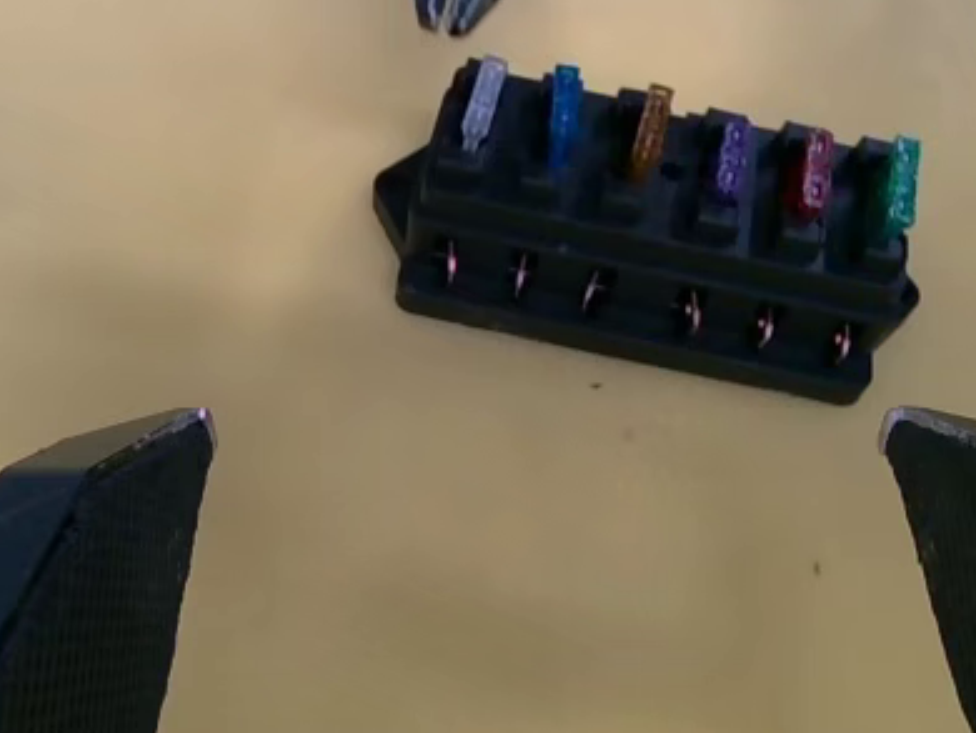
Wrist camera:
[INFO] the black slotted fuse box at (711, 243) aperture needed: 53 millimetres
